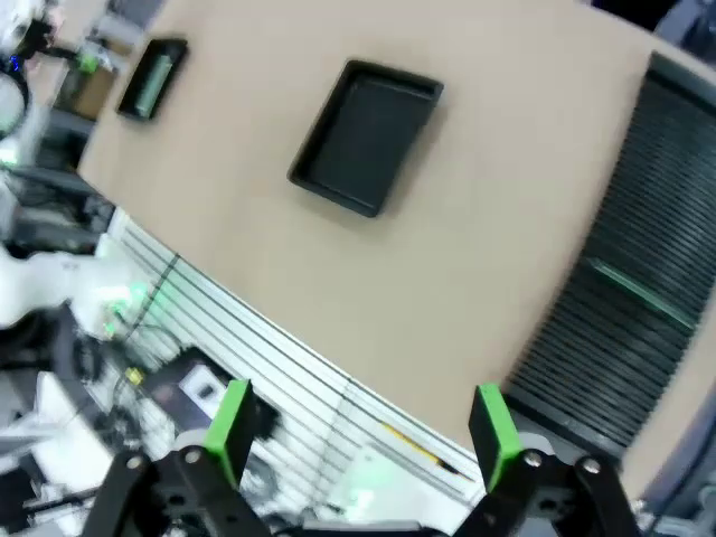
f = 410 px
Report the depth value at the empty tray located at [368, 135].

50.1 centimeters

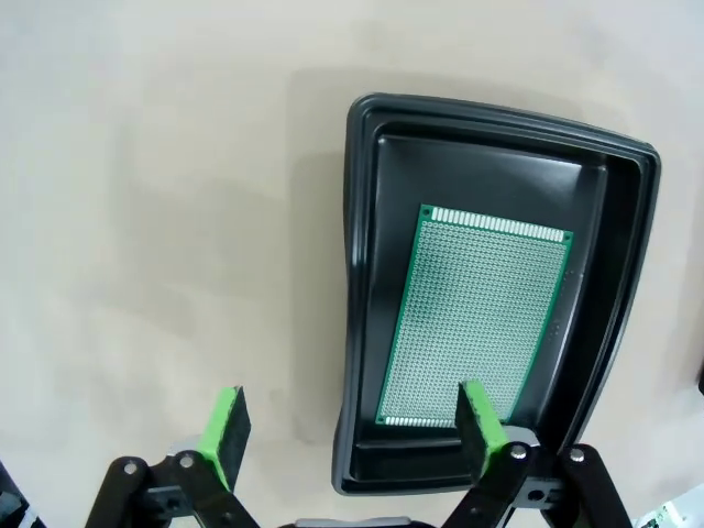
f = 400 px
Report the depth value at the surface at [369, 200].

14.0 centimeters

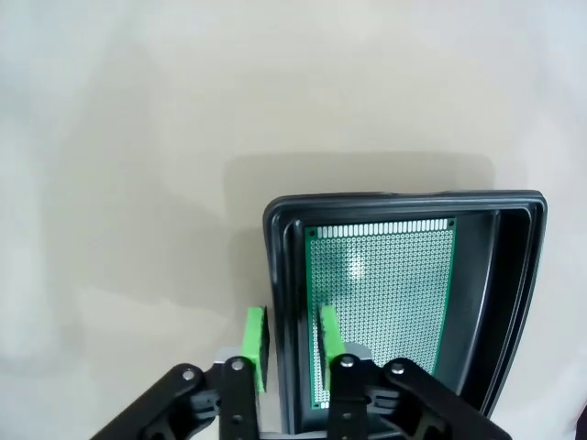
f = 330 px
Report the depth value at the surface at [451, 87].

14.4 centimeters

